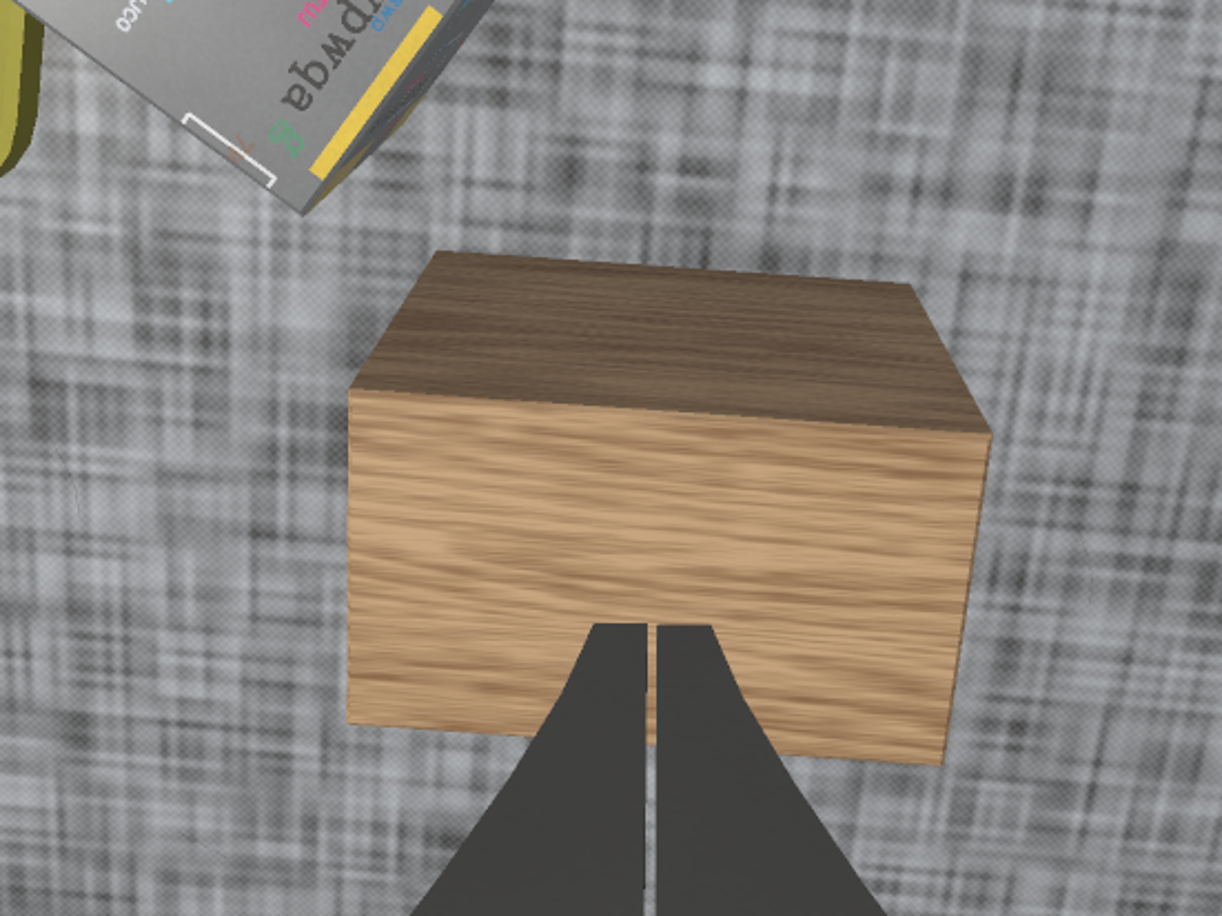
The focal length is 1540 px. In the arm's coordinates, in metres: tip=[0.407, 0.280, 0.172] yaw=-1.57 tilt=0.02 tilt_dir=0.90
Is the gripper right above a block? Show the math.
Block: at (662, 497)
Spot straight below the gripper: (667, 219)
Gap right in the picture ~ 0.000 m
Gap up in the picture ~ -0.024 m
Picture right, in the arm's axes = (cos(yaw), sin(yaw)) = (cos(-1.57), sin(-1.57)) = (0.001, -1.000)
Picture up, in the arm's axes = (-sin(yaw), cos(yaw)) = (1.000, 0.001)
Move = gap right * picture right + gap up * picture up = 0.000 * (0.001, -1.000) + (-0.024) * (1.000, 0.001) = (-0.024, 0.000) m
Target = tip + move = (0.407, 0.280) + (-0.024, 0.000) = (0.383, 0.280) m
Distance to move = sqrt((-0.024)**2 + 0.000**2) = 0.024 m
Lined up (within 0.02 m)? 0.024 >= 0.02, so no
